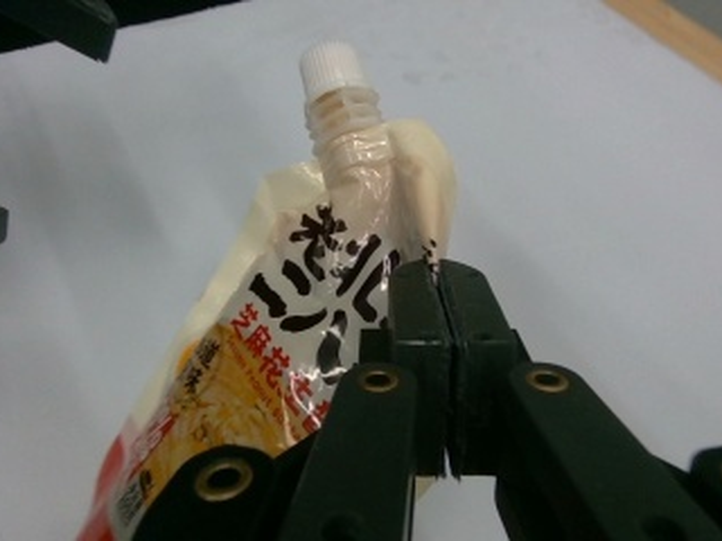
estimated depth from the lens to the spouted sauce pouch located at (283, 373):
111 millimeters
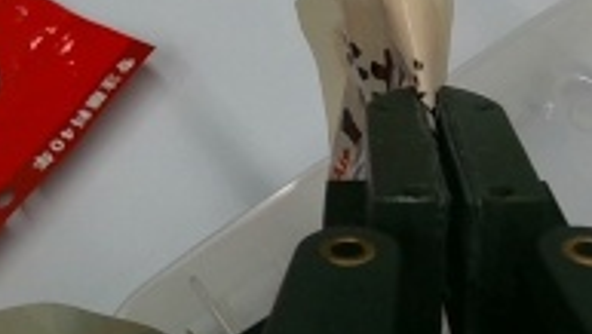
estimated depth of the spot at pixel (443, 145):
94 millimeters
